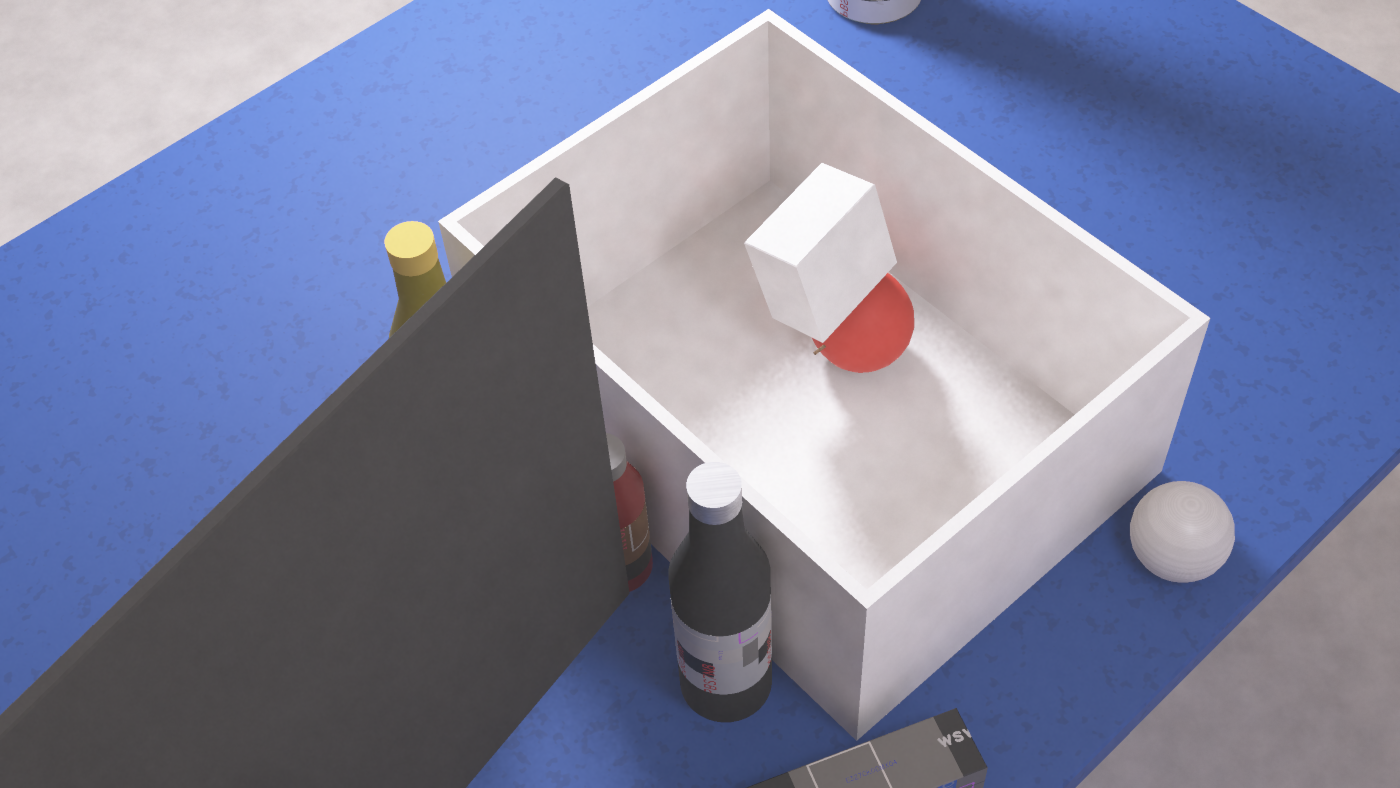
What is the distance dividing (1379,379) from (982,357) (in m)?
0.285

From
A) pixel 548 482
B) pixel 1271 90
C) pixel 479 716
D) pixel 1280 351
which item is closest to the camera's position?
pixel 548 482

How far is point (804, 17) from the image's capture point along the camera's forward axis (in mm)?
1485

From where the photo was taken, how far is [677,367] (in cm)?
125.8

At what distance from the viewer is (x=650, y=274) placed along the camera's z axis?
4.308ft

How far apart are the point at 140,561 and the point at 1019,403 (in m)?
0.630

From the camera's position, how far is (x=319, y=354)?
4.210ft

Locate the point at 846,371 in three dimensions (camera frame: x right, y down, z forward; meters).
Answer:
(0.108, -0.017, 1.250)

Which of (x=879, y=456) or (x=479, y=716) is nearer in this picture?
(x=479, y=716)

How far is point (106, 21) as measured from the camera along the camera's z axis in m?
2.465

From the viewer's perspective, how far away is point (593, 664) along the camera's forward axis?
1.119m

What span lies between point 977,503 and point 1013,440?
0.779ft

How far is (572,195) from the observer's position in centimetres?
119.8

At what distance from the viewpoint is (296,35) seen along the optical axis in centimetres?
243.1

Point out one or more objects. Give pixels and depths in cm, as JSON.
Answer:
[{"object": "bottle", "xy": [721, 602], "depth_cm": 97.3}]

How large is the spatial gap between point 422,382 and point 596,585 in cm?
30.2

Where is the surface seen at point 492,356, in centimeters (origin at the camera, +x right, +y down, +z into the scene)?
(-9.5, -1.7, 78.1)

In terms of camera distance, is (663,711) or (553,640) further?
(663,711)
